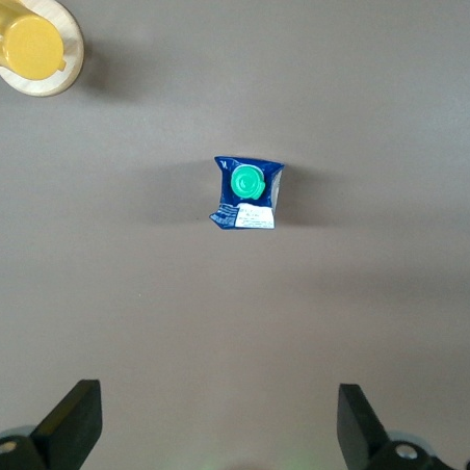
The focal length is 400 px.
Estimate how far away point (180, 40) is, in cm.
55.2
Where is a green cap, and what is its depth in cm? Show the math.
Location: (247, 184)
Edge pixels: (231, 180), (264, 183)
Size in pixels = √((264 - 231)² + (183 - 180)²) = 33 px
True size ≈ 3.2 cm
Distance from the camera = focal length × true size / size in pixels = 400 × 3.2 / 33 = 38.8 cm
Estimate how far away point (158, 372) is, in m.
0.667
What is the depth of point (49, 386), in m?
0.685
